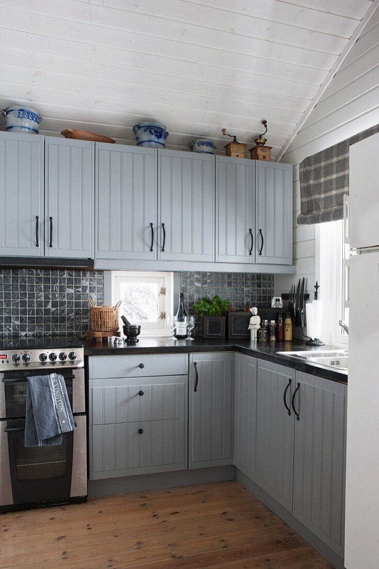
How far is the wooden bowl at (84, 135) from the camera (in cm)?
312.5
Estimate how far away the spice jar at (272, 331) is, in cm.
339.5
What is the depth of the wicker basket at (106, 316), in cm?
321.9
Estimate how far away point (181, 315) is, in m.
3.385
